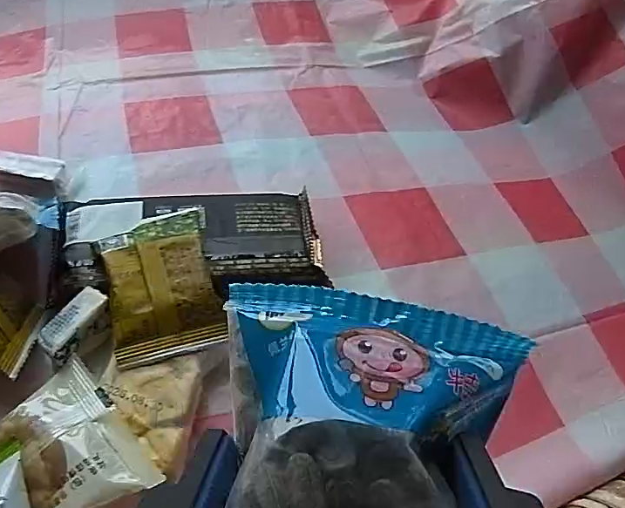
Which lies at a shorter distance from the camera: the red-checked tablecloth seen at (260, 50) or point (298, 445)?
Point (298, 445).
